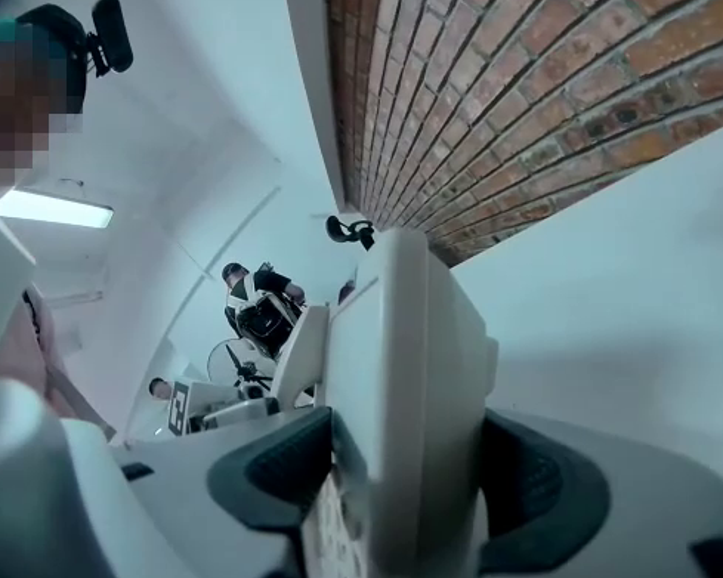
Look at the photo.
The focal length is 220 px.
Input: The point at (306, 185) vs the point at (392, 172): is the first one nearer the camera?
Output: No
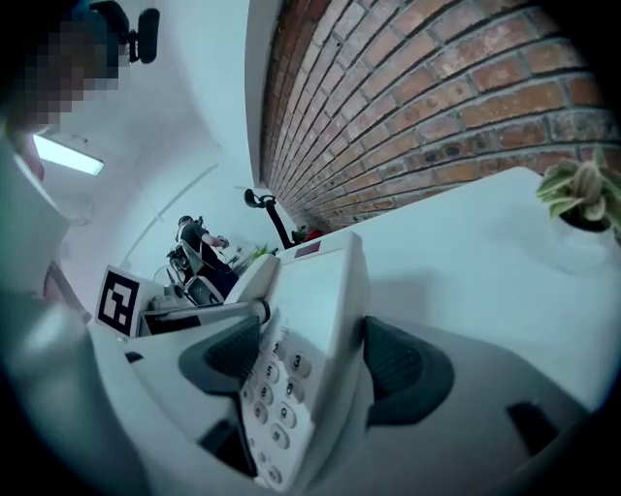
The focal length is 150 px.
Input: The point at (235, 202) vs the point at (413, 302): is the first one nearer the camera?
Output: No
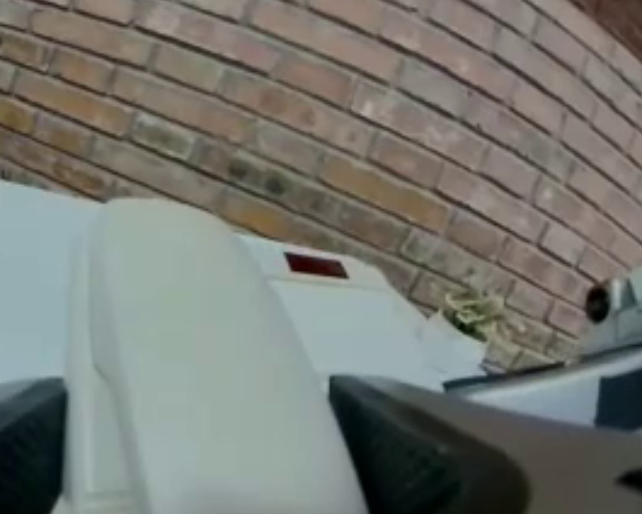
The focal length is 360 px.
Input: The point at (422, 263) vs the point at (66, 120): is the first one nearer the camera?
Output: No
